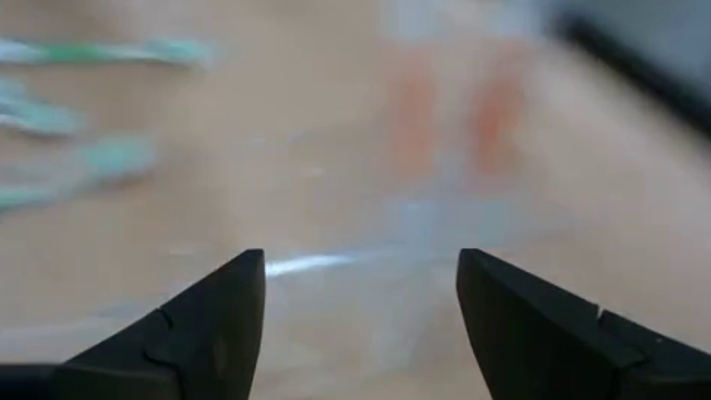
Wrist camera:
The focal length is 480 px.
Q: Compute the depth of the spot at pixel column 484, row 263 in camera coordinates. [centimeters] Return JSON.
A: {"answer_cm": 9.8}
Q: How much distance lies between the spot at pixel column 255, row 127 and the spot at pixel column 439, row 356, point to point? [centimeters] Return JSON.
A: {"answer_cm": 16.9}
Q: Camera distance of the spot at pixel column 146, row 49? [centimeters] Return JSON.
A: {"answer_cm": 32.3}
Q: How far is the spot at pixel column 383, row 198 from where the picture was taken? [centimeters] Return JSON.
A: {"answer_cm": 26.6}
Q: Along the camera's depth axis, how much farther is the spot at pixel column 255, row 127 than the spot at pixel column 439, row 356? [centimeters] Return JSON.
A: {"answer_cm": 7.9}
